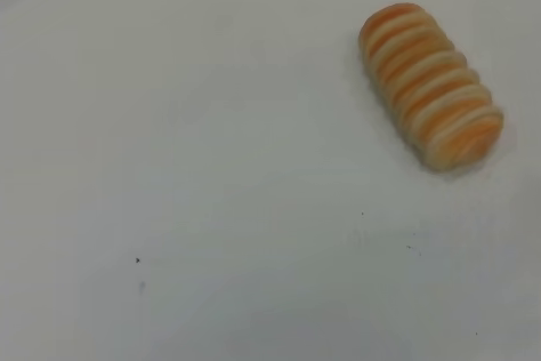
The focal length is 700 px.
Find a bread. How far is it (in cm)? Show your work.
Position in the image: (432, 86)
Opposite edges: (389, 114), (465, 60)
Apparent size = √((465 - 389)² + (114 - 60)²) = 93 px
True size ≈ 6.5 cm
Distance = focal length · true size / apparent size = 700 · 6.5 / 93 = 48.9 cm
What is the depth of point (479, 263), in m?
0.464
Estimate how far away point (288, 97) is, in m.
0.555
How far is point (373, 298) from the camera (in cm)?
46.3
